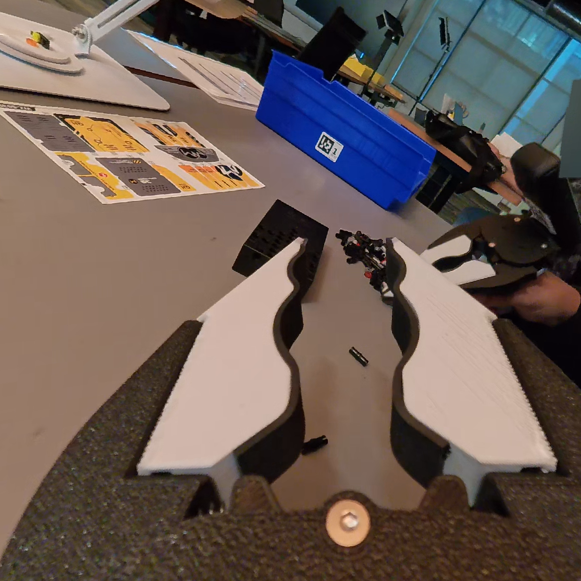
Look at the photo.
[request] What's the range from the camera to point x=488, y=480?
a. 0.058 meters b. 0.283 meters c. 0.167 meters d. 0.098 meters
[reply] a
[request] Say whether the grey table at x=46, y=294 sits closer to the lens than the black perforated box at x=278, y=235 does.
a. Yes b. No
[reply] a
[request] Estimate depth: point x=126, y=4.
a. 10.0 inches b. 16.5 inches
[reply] b
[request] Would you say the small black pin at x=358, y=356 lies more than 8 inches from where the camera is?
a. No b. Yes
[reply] b
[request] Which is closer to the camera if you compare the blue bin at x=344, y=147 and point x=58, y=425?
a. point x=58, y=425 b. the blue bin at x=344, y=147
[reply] a
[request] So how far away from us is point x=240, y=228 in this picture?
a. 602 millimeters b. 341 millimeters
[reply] b
